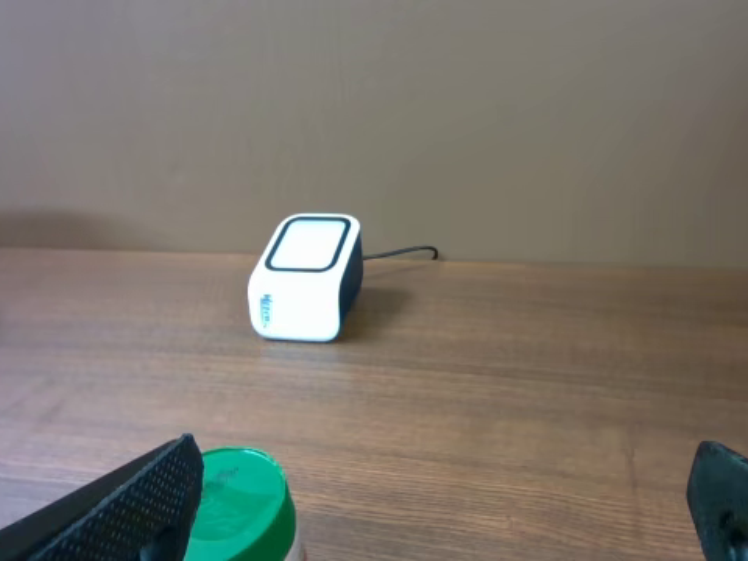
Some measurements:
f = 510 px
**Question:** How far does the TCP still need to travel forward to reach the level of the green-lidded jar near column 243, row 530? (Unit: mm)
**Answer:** 70 mm from the fingertips.

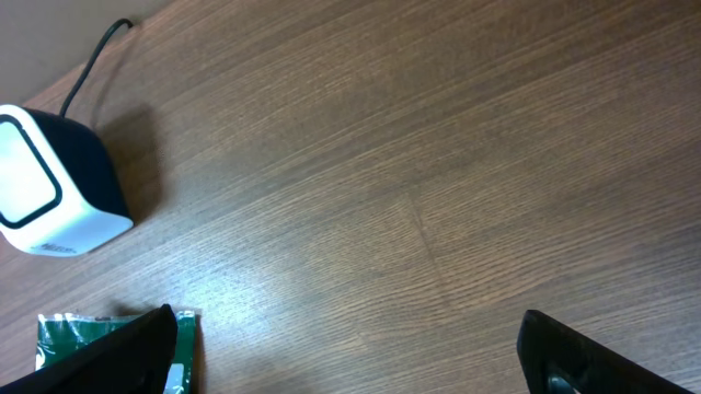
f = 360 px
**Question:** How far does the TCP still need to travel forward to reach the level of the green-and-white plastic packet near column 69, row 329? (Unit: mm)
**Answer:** 186 mm from the fingertips.

